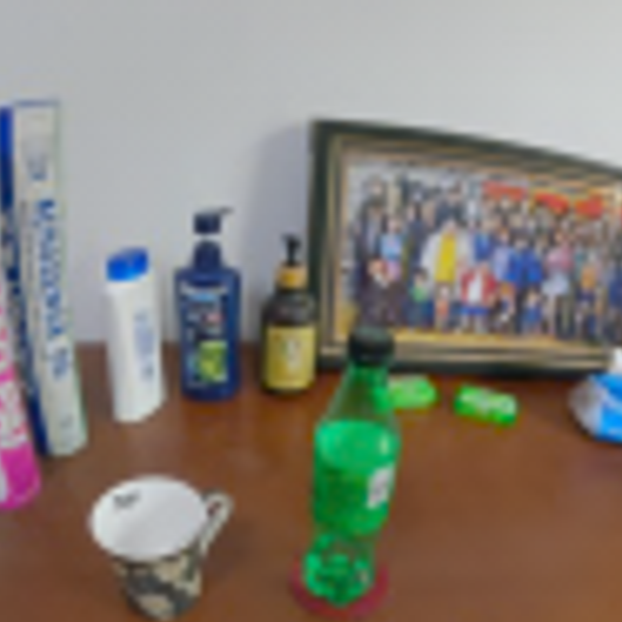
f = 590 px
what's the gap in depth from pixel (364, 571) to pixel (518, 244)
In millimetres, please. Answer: 372
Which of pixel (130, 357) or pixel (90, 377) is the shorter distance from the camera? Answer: pixel (130, 357)
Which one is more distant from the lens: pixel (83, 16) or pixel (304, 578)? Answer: pixel (83, 16)
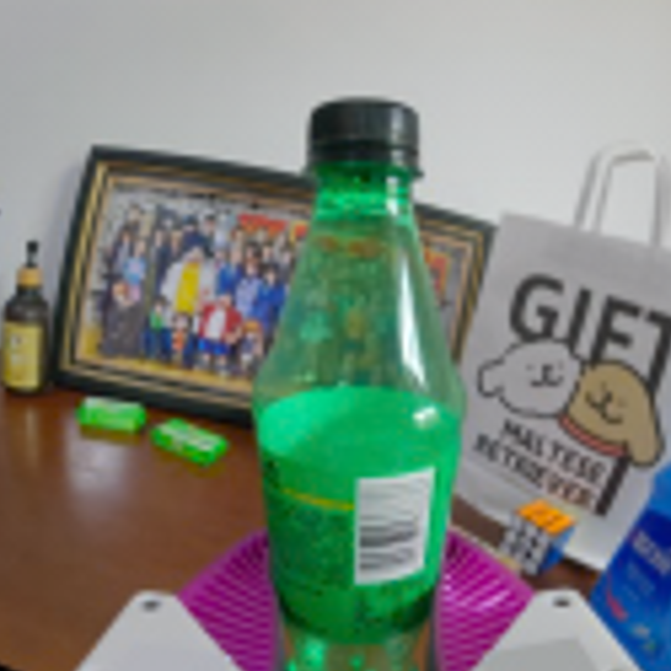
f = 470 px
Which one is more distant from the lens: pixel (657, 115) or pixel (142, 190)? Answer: pixel (657, 115)
